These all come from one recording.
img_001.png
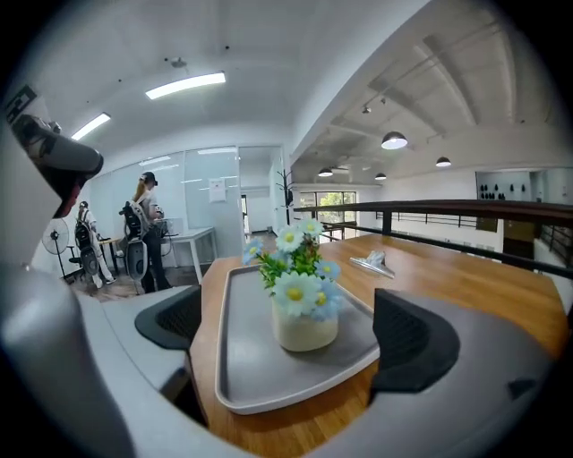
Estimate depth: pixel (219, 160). 2.47 m
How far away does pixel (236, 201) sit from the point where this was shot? 2.64 m
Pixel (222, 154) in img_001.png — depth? 2.47 m
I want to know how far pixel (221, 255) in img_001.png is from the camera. 2.67 m
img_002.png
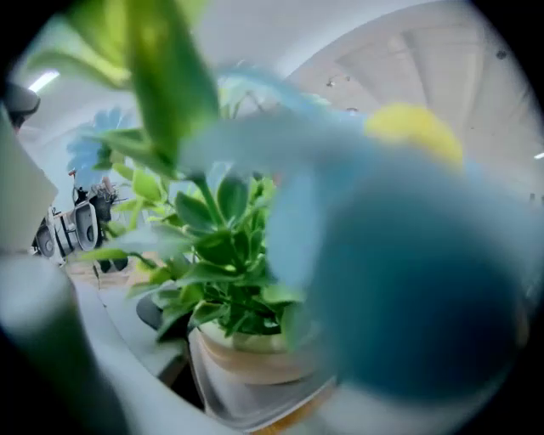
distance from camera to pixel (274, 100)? 1.78 m
